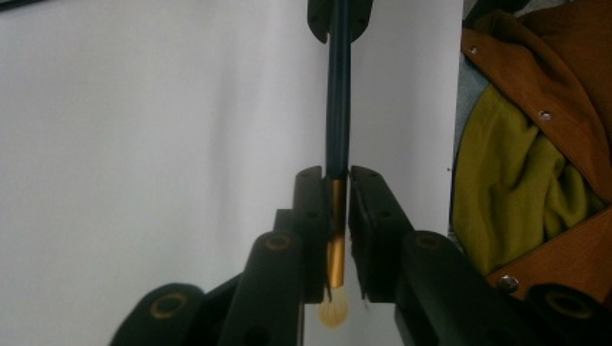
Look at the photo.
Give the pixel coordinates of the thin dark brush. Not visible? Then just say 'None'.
337,144
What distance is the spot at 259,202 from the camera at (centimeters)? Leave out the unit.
17.1
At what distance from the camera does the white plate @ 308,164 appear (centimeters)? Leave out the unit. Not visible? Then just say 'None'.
None
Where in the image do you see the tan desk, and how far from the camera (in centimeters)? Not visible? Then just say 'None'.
None
